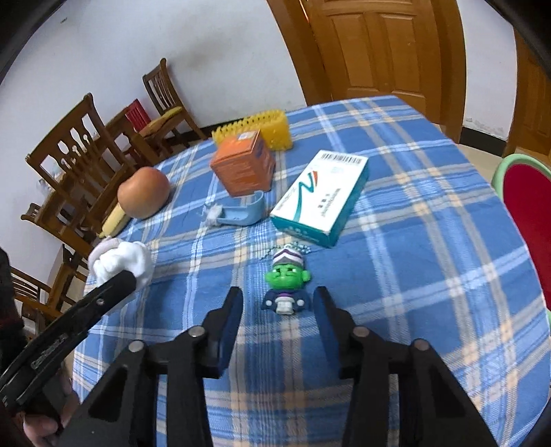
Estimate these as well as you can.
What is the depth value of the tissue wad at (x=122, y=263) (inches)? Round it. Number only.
5
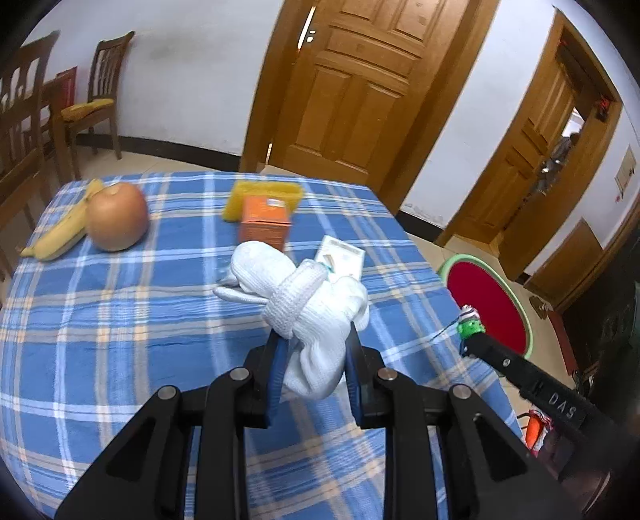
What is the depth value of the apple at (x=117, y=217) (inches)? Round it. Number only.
6
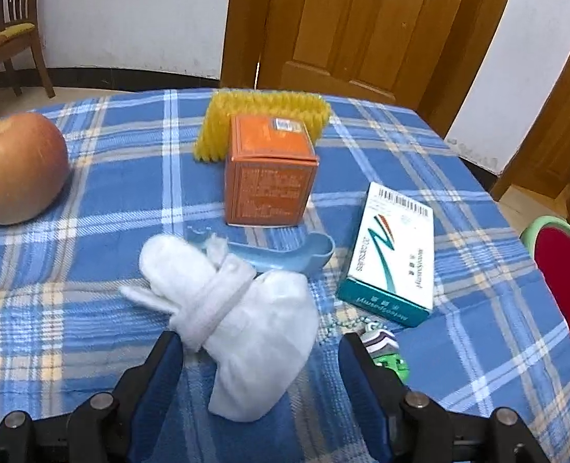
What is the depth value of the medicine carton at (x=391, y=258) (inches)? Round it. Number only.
6
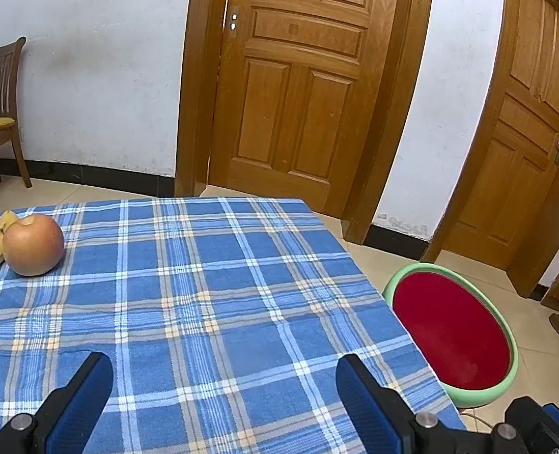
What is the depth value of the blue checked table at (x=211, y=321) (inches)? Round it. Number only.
11
